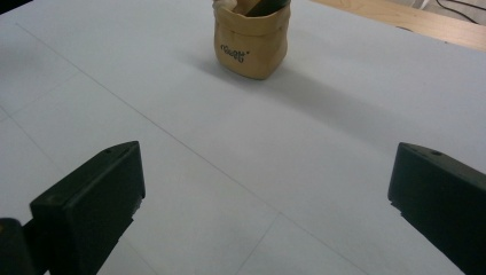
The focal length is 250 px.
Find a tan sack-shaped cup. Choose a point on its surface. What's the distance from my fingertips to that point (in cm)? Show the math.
Where the fingertips would meet: at (262, 151), depth: about 11.2 cm
Tan sack-shaped cup: at (250, 37), depth: about 24.1 cm
Ahead = object depth - fingertip depth = 24.1 - 11.2 = 12.9 cm
Right of the fingertips: about -0.1 cm
Down from the fingertips: about -10.3 cm
Straight-line distance = sqrt(ahead^2 + right^2 + down^2) = sqrt(12.9^2 + (-0.1)^2 + (-10.3)^2) = 16.5 cm
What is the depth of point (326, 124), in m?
0.248
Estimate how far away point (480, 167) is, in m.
0.212
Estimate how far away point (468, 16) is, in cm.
139.7
